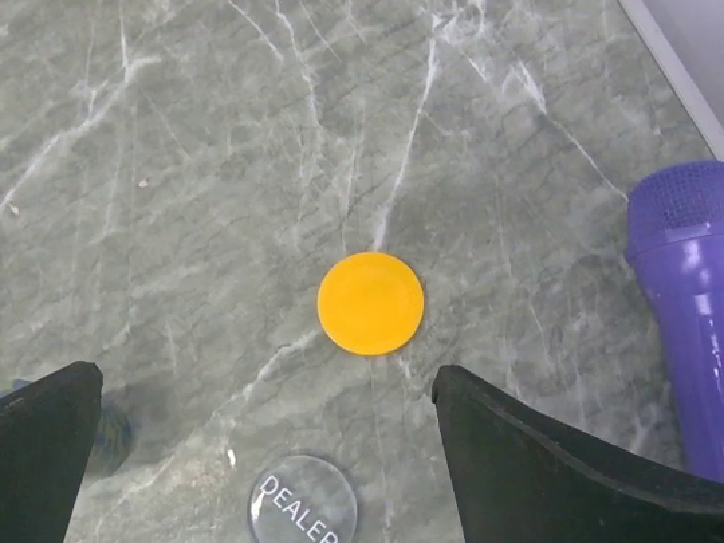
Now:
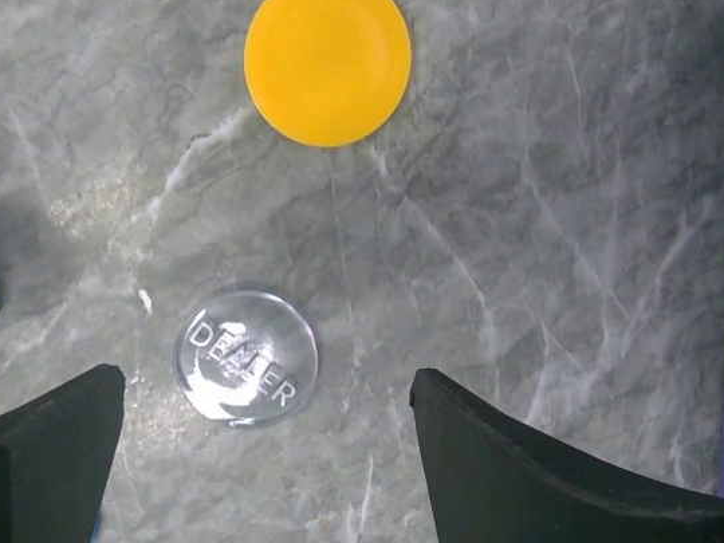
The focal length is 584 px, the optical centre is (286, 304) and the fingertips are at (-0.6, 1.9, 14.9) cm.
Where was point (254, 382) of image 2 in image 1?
[305, 530]
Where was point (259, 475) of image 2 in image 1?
out of view
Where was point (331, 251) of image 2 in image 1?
[370, 430]
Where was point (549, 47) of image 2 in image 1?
[515, 300]
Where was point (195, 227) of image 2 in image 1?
[274, 406]
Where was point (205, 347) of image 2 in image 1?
[271, 496]
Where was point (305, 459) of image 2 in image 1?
out of view
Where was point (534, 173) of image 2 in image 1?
[516, 381]
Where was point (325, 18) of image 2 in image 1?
[369, 278]
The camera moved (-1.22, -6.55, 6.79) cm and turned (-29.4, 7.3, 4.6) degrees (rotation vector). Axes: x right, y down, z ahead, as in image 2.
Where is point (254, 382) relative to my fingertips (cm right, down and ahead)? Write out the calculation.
Same point in image 1: (305, 530)
Lens distortion: small
With the camera's turn undone = (305, 530) rotated by (29.4, -7.3, -4.6) degrees = (235, 220)
Parallax in y = 220 - 382 = -162 px
Pixels from centre = 220 - 304 = -84 px
Depth = (focal length * move down - pixels from centre * move ahead) / parallax = (584 * (-6.55) - (-84) * 6.79) / (-162) = (-3825.2 - (-570.36)) / (-162) = -3254.84 / (-162) = 20.1 cm
Right of the camera = (x - centre x) * depth / focal length = (254 - 286) * 20.1 / 584 = -1.1 cm
Down from the camera = (y - centre y) * depth / focal length = (382 - 304) * 20.1 / 584 = 2.7 cm
From the fingertips = (right, down, depth) - fingertips = (-1.1, 2.7, 20.1) - (-0.6, 1.9, 14.9) = (-0.5, 0.8, 5.2) cm
Between the fingers? no
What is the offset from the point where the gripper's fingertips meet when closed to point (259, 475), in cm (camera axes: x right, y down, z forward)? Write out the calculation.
Same point in image 1: out of view, so can't triangulate
Depth by eye ≈ 21.9 cm
Right of the camera = (x - centre x) * depth / focal length = (259 - 286) * 21.9 / 584 = -1.0 cm
Down from the camera = (y - centre y) * depth / focal length = (475 - 304) * 21.9 / 584 = 6.4 cm
From the fingertips = (right, down, depth) - fingertips = (-1.0, 6.4, 21.9) - (-0.6, 1.9, 14.9) = (-0.4, 4.5, 7.0) cm
Between the fingers? no
